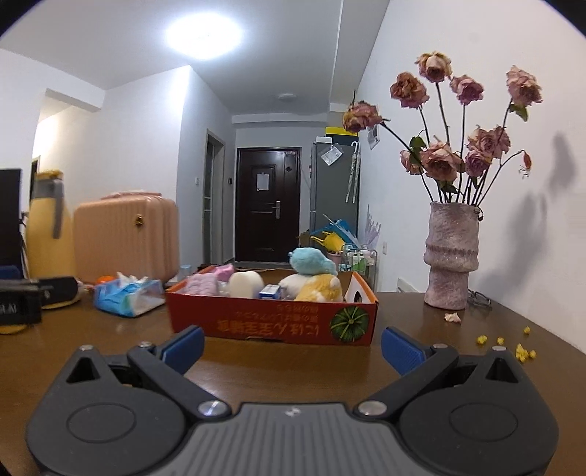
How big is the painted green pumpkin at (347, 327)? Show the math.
Actual span ≈ 6.1 cm
Edge pixels: (338, 340), (362, 308)
Span in the image = √((362 − 338)² + (340 − 308)²) = 40 px
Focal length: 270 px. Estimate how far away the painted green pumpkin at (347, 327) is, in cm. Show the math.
Distance from the camera = focal length × actual span / span in the image = 270 × 6.1 / 40 = 41.2 cm
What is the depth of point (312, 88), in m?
3.258
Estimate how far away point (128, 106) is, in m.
2.519
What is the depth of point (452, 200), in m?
0.581
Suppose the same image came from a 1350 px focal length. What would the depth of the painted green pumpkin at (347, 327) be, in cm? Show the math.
Distance from the camera = focal length × actual span / span in the image = 1350 × 6.1 / 40 = 205.9 cm
